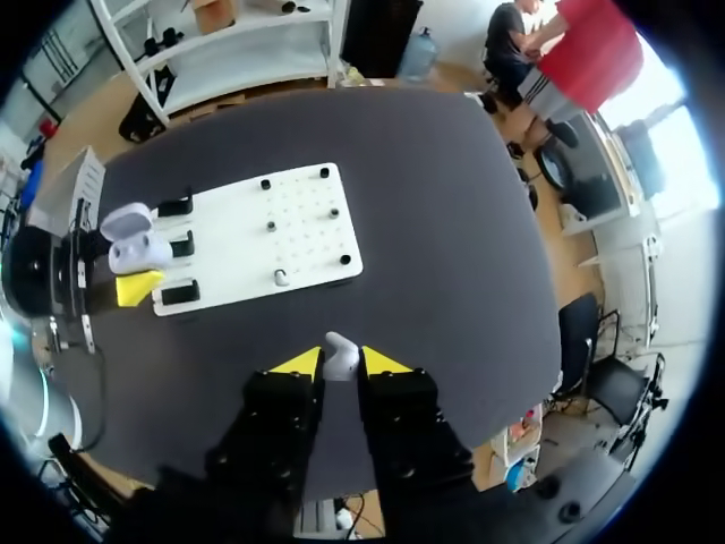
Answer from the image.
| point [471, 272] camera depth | 321mm |
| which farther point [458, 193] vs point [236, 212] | point [458, 193] |
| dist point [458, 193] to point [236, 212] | 330mm |
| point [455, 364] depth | 296mm |
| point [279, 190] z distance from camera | 299mm |
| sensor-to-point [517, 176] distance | 373mm |
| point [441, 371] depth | 292mm |
